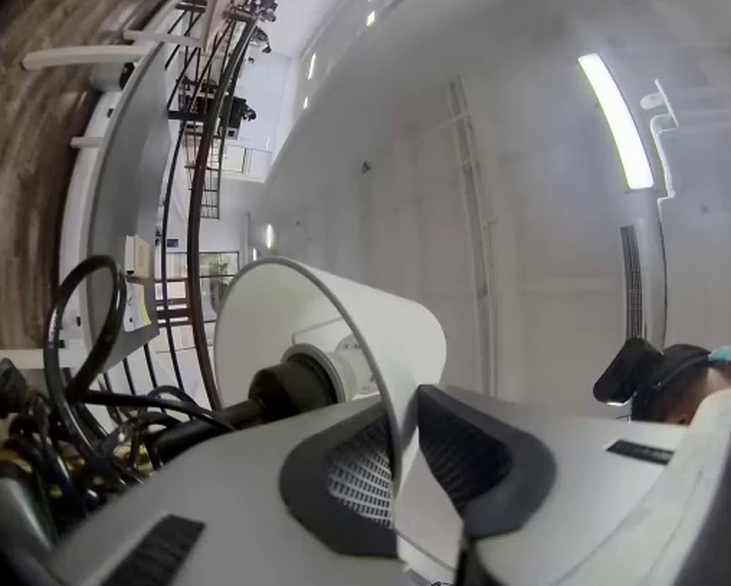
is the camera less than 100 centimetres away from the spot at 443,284 nope
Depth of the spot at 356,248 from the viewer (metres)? It's roughly 4.203 metres from the lens.
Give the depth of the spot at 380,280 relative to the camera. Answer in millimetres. 3695 millimetres from the camera.
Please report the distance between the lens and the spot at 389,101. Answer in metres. Roughly 2.574 metres.
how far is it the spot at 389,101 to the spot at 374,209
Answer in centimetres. Best guess: 175.8 centimetres.
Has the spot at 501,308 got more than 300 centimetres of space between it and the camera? nope
